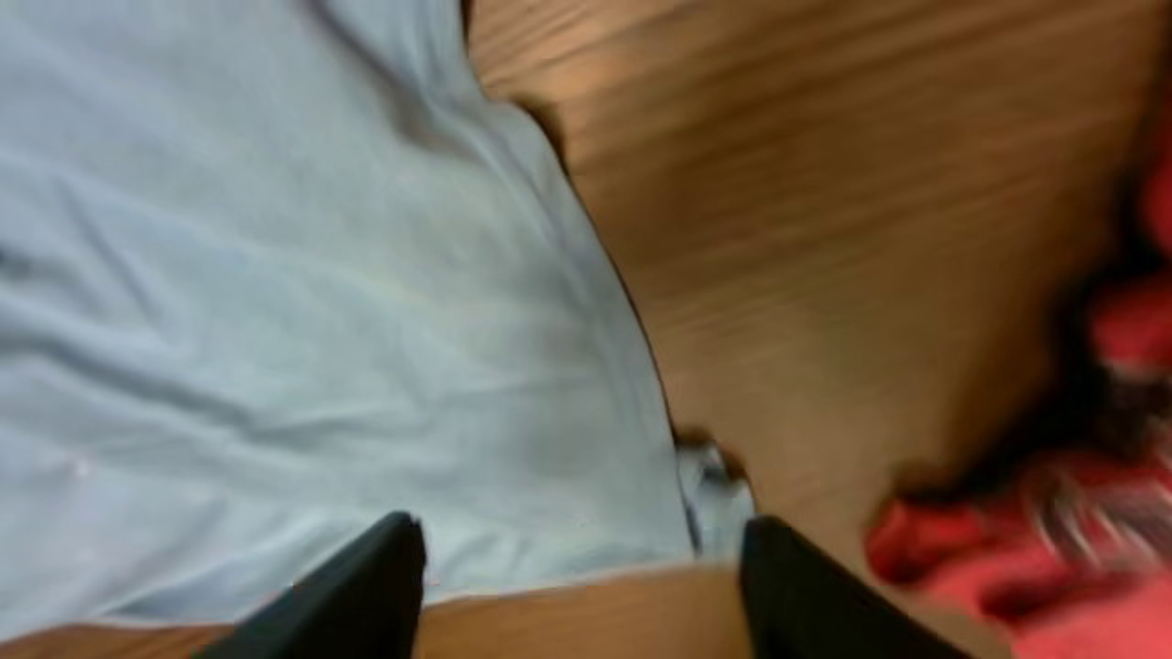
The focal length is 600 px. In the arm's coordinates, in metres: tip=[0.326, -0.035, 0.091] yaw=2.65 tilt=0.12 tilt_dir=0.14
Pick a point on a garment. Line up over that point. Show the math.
Garment: at (323, 345)
Where the gripper would land: (614, 285)
Offset right in the image ≈ -0.100 m
Offset up in the image ≈ -0.029 m
Image right, in the arm's axes = (cos(yaw), sin(yaw)) = (cos(2.65), sin(2.65)) = (-0.882, 0.472)
Image up, in the arm's axes = (-sin(yaw), cos(yaw)) = (-0.472, -0.882)
Move = offset right × image right + offset up × image up = -0.100 × (-0.882, 0.472) + (-0.029) × (-0.472, -0.882) = (0.102, -0.022) m
Target = tip + move = (0.326, -0.035) + (0.102, -0.022) = (0.428, -0.057) m
Length of the move = √(0.102² + (-0.022)²) = 0.104 m
Lined up to begin with (within 0.02 m)? 0.104 ≥ 0.02, so no
